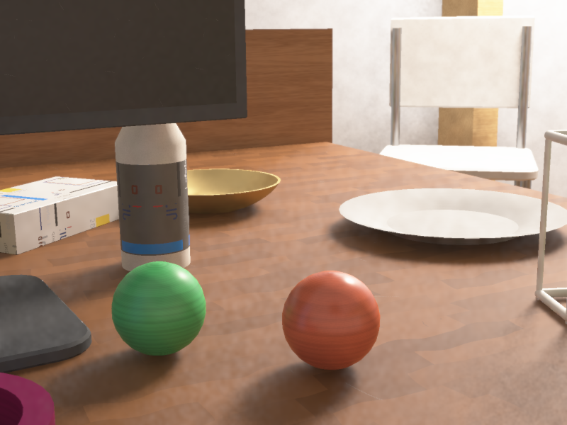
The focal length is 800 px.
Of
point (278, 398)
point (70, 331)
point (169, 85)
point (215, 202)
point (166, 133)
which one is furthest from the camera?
point (215, 202)

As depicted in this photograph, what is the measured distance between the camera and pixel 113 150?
1.253m

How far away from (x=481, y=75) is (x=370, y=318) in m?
2.090

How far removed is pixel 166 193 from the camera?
0.644 m

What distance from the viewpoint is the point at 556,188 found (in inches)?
103.88

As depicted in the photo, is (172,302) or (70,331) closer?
(172,302)

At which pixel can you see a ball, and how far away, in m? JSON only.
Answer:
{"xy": [158, 308], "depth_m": 0.458}

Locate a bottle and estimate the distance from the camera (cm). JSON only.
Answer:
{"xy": [152, 195], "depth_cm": 64.1}

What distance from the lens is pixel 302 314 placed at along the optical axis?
44.1 cm

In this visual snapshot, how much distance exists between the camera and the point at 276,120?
1.370 m

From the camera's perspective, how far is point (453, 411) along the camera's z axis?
16.19 inches

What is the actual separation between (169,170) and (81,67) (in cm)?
13.3

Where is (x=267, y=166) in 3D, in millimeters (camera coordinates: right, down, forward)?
(-23, -68, 1173)

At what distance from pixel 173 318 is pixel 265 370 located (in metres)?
0.061

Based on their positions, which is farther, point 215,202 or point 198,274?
point 215,202

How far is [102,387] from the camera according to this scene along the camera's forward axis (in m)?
0.444

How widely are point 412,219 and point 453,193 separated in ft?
0.310

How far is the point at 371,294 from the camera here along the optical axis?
45.6 cm

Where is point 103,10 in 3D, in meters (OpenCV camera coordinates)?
(-0.120, -0.135, 0.533)

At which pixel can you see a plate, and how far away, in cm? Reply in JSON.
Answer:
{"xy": [452, 214], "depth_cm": 83.1}
